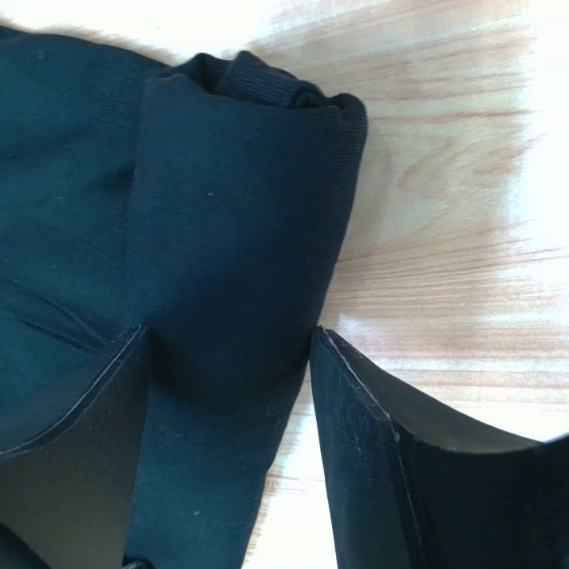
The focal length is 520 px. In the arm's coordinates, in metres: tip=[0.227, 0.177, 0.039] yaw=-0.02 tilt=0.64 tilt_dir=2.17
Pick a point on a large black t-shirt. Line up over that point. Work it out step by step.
Large black t-shirt: pixel (11, 192)
Going straight down, the gripper lands at: (228, 339)
Offset right in the image ≈ -0.089 m
Offset up in the image ≈ 0.034 m
Image right, in the arm's axes = (cos(yaw), sin(yaw)) = (cos(-0.02), sin(-0.02)) = (1.000, -0.020)
Image up, in the arm's axes = (-sin(yaw), cos(yaw)) = (0.020, 1.000)
Move = offset right × image right + offset up × image up = -0.089 × (1.000, -0.020) + 0.034 × (0.020, 1.000) = (-0.088, 0.036) m
Goal = tip + move = (0.227, 0.177) + (-0.088, 0.036) = (0.139, 0.213) m
Length of the move = √((-0.088)² + 0.036²) = 0.095 m
Lined up before moving (within 0.02 m)? 0.095 ≥ 0.02, so no
